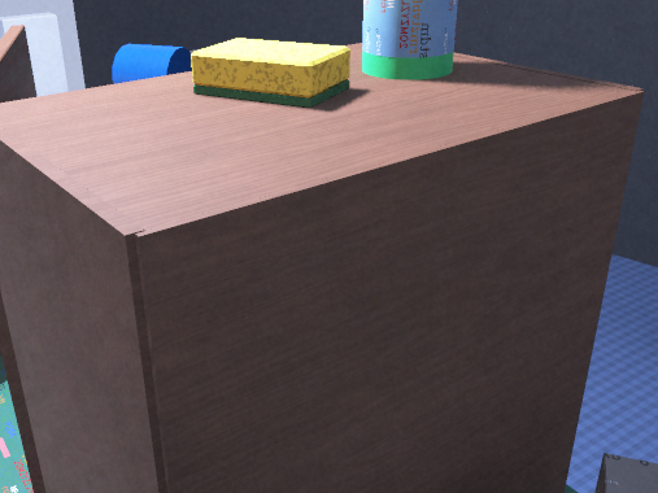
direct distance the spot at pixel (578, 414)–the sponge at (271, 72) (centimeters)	36.1
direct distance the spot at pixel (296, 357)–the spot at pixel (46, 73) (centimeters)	201.0
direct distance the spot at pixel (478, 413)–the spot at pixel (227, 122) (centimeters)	25.0
